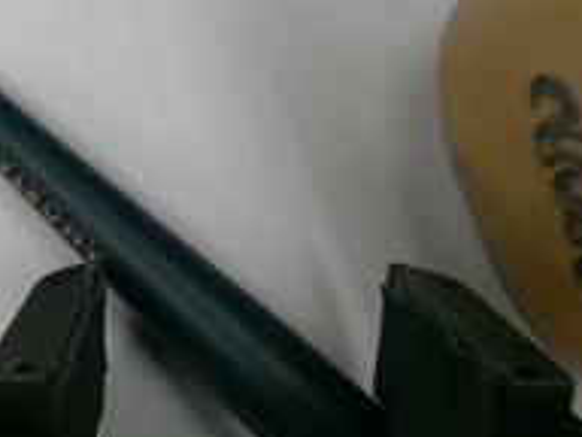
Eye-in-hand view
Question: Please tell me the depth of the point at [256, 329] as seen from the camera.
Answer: roughly 9.2 cm

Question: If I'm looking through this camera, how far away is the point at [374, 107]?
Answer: roughly 12.7 cm

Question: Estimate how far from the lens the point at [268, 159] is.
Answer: roughly 12.0 cm

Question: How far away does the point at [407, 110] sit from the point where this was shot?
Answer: roughly 12.8 cm

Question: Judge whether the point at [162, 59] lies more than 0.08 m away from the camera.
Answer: yes

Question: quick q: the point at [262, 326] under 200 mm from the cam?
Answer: yes

